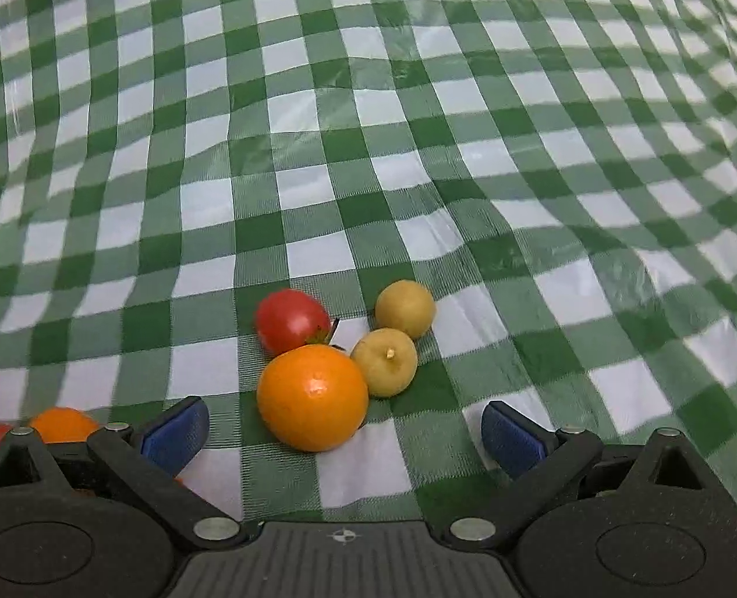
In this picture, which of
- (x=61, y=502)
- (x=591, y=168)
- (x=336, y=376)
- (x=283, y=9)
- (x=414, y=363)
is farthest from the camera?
(x=283, y=9)

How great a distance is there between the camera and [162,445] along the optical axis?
0.098 meters

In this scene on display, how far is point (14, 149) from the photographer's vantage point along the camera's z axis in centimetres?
27.4

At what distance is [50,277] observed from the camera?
0.223m

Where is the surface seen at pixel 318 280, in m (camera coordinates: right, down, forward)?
(-0.025, -0.009, 0.216)

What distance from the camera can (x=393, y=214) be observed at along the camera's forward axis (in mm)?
246

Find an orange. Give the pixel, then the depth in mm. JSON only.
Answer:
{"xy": [311, 396], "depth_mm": 140}

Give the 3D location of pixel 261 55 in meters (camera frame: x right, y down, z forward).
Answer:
(-0.079, -0.184, 0.286)

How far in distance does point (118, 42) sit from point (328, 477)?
0.370 metres

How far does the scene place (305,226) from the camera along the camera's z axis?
0.244 metres

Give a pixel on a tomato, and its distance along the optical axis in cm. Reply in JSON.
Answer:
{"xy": [290, 322], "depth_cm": 17.6}

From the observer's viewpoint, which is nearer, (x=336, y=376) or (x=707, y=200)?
(x=336, y=376)

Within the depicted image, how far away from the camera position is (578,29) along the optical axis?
0.297m

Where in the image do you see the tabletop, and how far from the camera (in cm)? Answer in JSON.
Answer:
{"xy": [350, 85], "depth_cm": 28.4}

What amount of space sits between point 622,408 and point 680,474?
0.301 ft

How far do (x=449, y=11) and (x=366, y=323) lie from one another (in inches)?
10.84

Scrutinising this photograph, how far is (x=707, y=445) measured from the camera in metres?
0.130

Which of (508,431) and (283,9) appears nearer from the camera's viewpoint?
(508,431)

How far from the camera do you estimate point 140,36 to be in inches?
11.08

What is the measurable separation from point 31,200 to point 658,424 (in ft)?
1.364
